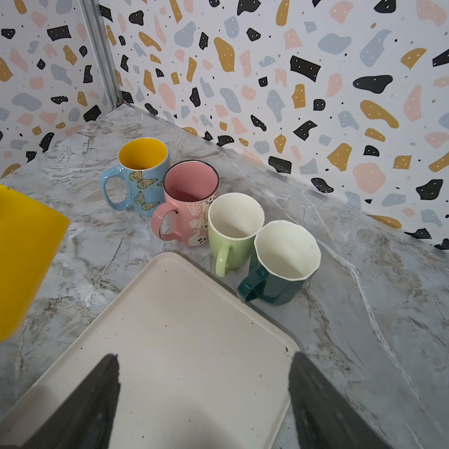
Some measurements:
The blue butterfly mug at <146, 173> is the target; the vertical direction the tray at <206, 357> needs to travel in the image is up.
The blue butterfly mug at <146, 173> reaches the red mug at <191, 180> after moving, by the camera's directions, 7.2 centimetres to the right, 0.6 centimetres down and 2.1 centimetres forward.
